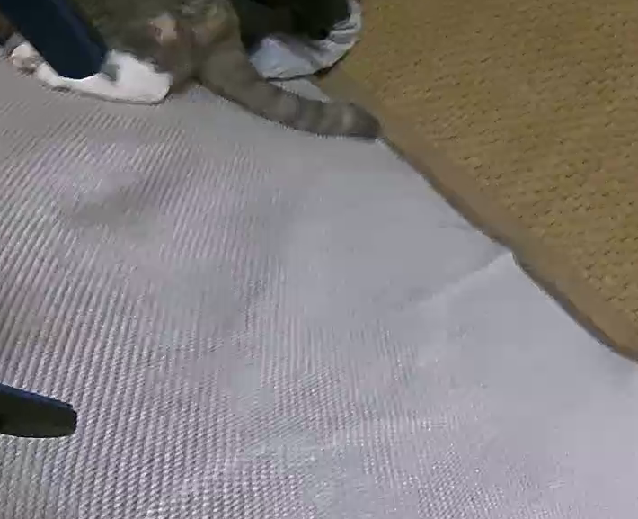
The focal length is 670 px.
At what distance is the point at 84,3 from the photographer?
19.29 inches

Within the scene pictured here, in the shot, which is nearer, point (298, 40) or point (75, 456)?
point (75, 456)

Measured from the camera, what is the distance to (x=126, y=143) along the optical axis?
1.556ft

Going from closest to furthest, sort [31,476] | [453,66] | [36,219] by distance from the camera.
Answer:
[31,476] < [36,219] < [453,66]

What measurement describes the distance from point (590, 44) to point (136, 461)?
624 mm

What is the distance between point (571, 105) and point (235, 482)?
55.8cm

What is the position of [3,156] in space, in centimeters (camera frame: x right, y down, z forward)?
(-19.9, -7.2, 39.0)

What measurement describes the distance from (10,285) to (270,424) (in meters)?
0.15

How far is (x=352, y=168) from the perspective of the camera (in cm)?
63.7

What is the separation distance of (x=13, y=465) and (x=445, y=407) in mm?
270

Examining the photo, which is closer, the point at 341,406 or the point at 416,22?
the point at 341,406

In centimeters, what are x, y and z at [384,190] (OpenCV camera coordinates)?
(5.9, -6.5, 63.6)

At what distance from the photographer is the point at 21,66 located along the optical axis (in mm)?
482

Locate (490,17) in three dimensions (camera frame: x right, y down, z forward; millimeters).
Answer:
(178, -281, 720)

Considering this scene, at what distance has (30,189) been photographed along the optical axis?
0.38 m

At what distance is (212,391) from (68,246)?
118mm

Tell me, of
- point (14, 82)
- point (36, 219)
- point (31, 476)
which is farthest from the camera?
point (14, 82)

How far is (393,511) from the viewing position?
0.32m

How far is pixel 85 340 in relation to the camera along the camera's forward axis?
314 mm

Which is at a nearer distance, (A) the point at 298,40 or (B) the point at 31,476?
(B) the point at 31,476

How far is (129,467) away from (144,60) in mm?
356

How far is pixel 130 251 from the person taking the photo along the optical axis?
1.254 ft

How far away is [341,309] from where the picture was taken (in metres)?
0.45
